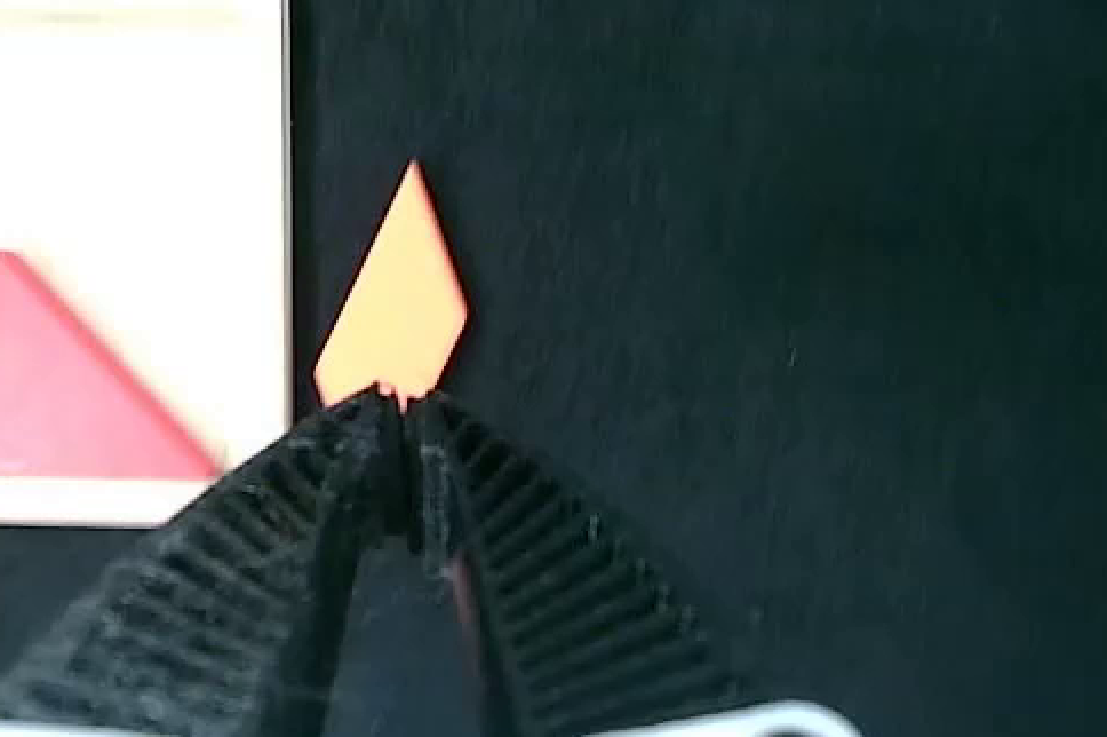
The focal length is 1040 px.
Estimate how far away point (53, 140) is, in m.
0.228
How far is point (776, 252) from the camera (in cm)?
22.9
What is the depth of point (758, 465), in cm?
23.1
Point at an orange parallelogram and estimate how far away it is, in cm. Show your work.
Location: (396, 300)
Endpoints: (357, 277), (463, 326)
Size in pixels = sqrt((463 - 357)^2 + (326 - 277)^2) = 117 px
Real size ≈ 2.5 cm
Depth = focal length * real size / size in pixels = 1040 * 2.5 / 117 = 22.2 cm
